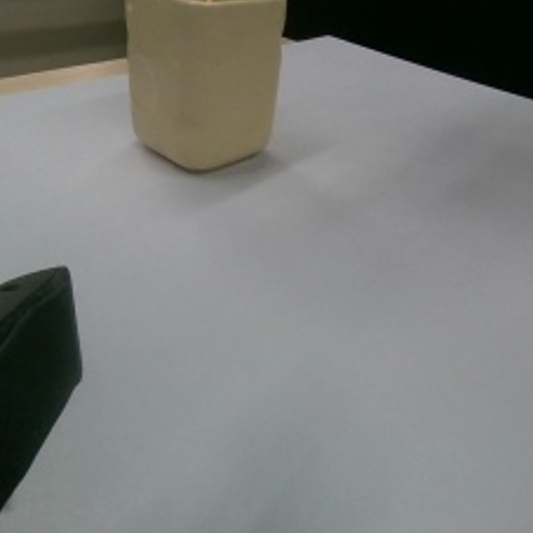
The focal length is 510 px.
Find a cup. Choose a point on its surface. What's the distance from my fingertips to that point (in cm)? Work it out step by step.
Where the fingertips would meet: pixel (314, 281), depth ≈ 11.2 cm
Cup: pixel (203, 50), depth ≈ 29.3 cm
Forward = object depth - fingertip depth = 29.3 - 11.2 = 18.1 cm
Right of the fingertips ≈ -4.7 cm
Down from the fingertips ≈ -12.3 cm
Straight-line distance = √(forward² + right² + down²) = √(18.1² + (-4.7)² + (-12.3)²) = 22.4 cm
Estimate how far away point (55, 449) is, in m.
0.18
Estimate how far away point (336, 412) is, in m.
0.20
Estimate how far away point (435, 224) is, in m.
0.33
